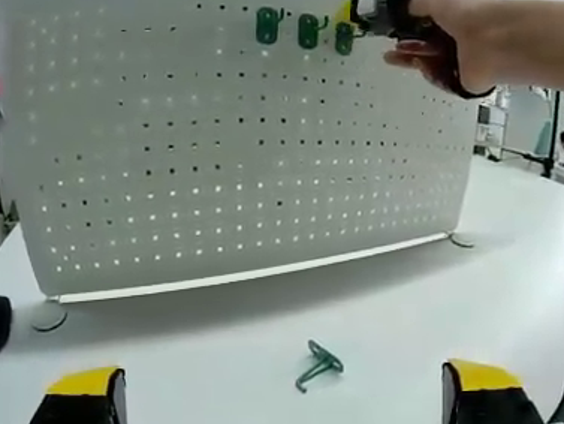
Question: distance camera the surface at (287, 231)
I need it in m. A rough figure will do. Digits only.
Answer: 0.42

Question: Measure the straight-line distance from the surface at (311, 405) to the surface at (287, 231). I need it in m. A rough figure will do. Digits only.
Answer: 0.23

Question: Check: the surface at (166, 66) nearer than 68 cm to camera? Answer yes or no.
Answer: yes

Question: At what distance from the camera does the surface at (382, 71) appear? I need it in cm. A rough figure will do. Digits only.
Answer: 39

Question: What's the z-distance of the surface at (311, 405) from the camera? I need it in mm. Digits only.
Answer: 233

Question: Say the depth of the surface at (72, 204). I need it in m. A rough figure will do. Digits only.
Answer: 0.29

